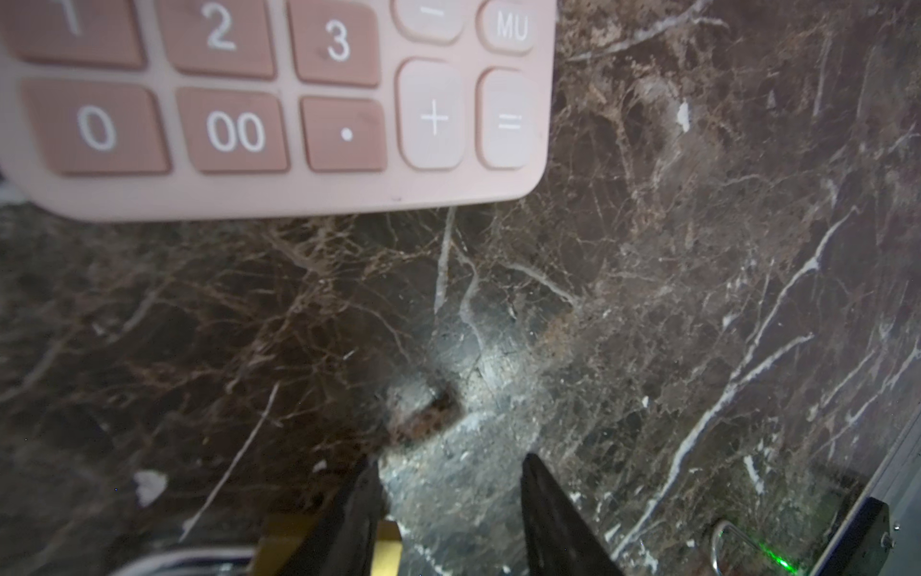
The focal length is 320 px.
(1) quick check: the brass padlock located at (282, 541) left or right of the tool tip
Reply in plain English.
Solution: Going by the photo, left.
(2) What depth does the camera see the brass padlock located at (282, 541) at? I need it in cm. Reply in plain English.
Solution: Approximately 8.6 cm.
